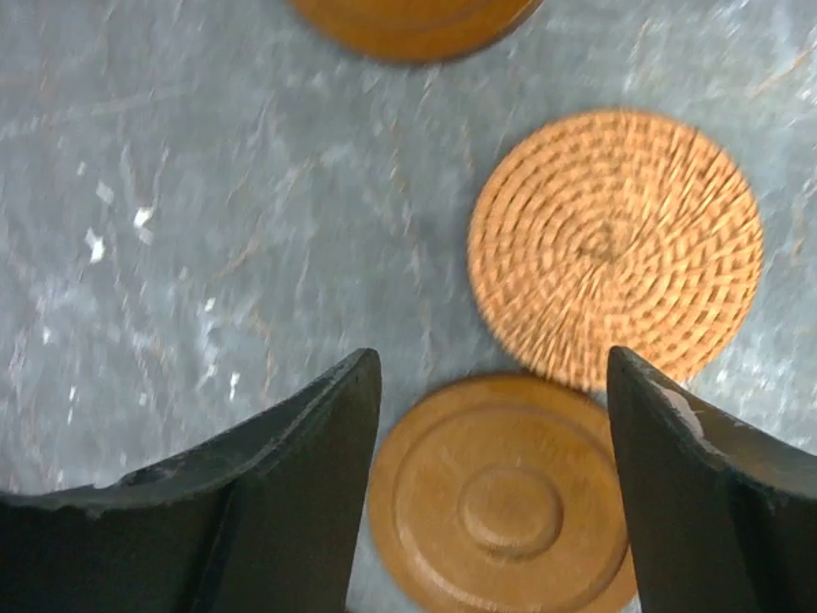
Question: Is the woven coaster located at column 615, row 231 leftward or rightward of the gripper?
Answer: Right.

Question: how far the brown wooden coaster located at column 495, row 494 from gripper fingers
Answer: Roughly 93 mm.

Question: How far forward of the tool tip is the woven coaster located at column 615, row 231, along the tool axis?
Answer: Roughly 61 mm.

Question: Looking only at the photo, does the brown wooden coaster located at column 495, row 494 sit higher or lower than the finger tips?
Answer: Lower.

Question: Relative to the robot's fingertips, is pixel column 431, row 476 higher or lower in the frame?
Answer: Lower.

